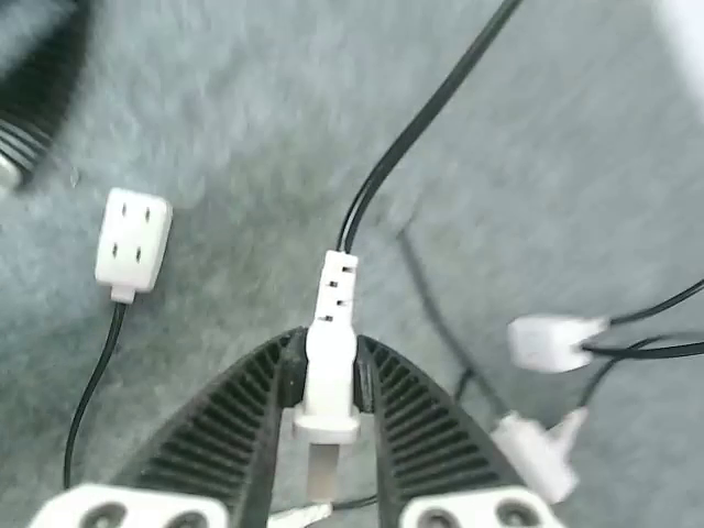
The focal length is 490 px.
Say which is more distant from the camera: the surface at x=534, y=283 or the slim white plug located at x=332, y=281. the surface at x=534, y=283
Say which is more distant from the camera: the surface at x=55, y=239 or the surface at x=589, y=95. the surface at x=589, y=95
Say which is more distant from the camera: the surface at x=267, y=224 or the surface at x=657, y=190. the surface at x=657, y=190
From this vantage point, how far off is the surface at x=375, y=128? 31.9 centimeters
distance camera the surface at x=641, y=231 35.9 centimeters
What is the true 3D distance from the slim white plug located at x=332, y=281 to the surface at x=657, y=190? 32.7 centimeters
